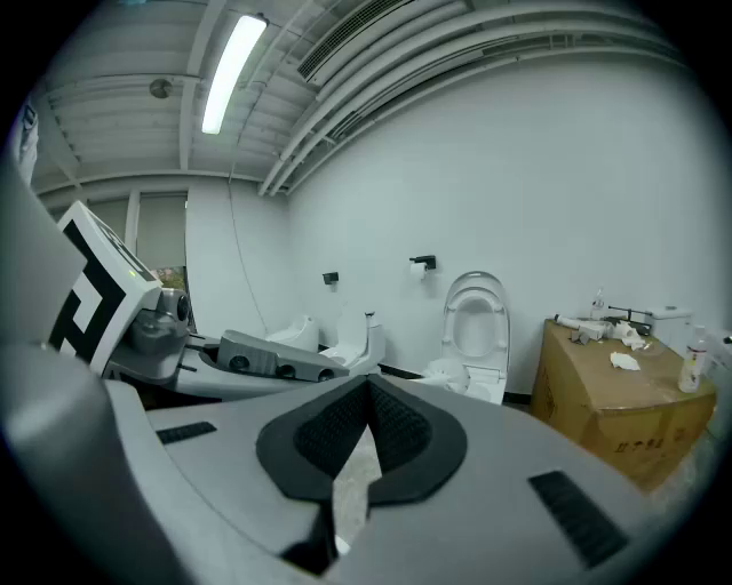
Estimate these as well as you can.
Query: Depth-wise, how much farther is the spot at (460, 326) than the spot at (347, 406)? Use a full sentence.
Result: Along the viewing axis, the spot at (460, 326) lies beyond the spot at (347, 406) by 0.85 m.
Query: How far off is the toilet located at (475, 333) from whoever took this picture? Use a full sentence.
Result: As far as I can tell, the toilet located at (475, 333) is 0.87 m from the camera.
Query: What depth would a depth sensor at the camera report for the spot at (220, 297)? Use a full sentence.
Result: The camera is separated from the spot at (220, 297) by 1.95 m.
Query: How far back from the lens is the spot at (331, 182)? Use a full sentence.
Result: The camera sees the spot at (331, 182) at a depth of 1.87 m.
Query: Could you estimate how far the spot at (310, 160) is from the camera? Use a full sentence.
Result: The distance from the camera to the spot at (310, 160) comes out to 2.05 m.
Query: Work out how far the spot at (372, 209) is from the camera's viewpoint. Use a full sentence.
Result: Looking through the camera, the spot at (372, 209) is about 1.55 m away.
